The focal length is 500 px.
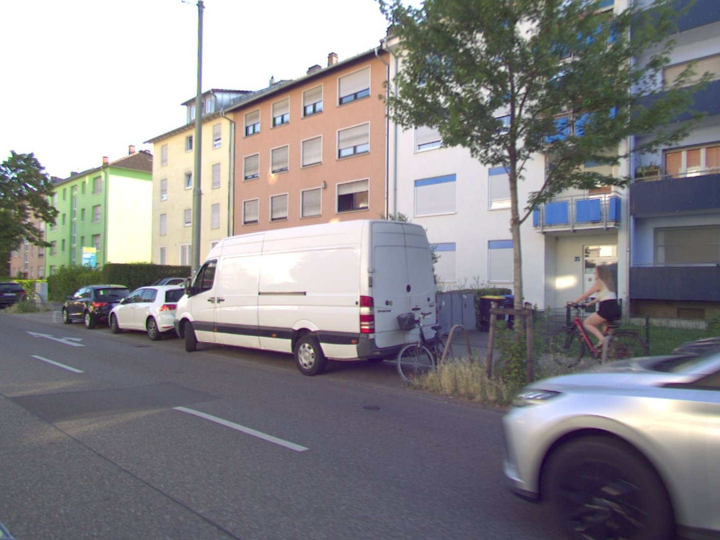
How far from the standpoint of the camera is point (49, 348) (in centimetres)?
1277

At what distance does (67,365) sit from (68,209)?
52.4 m

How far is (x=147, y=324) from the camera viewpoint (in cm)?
1411

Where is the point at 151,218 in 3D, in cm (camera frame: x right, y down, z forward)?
(-2049, -497, 5022)

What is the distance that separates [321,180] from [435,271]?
18.9 meters

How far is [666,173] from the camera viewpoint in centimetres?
1670

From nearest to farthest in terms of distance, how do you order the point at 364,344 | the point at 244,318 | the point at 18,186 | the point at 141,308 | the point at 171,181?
the point at 364,344 → the point at 244,318 → the point at 141,308 → the point at 18,186 → the point at 171,181

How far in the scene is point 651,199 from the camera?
1571 centimetres

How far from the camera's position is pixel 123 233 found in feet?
158

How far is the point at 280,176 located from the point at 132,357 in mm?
19431

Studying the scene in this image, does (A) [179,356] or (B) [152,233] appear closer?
(A) [179,356]

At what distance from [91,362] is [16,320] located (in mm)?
15503

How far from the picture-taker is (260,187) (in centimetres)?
3091

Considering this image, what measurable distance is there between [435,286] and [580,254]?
461 inches

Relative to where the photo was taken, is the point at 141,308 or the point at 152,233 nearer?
the point at 141,308

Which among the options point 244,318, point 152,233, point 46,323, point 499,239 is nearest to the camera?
point 244,318

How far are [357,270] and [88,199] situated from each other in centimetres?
5125

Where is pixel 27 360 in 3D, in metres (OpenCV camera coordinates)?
(-6.63, 1.76, 10.26)

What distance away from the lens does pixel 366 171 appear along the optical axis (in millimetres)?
24606

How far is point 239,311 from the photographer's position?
10146 millimetres

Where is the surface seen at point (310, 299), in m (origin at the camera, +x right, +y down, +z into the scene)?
(-0.85, 0.49, 8.68)

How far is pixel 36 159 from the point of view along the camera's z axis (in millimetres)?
35118
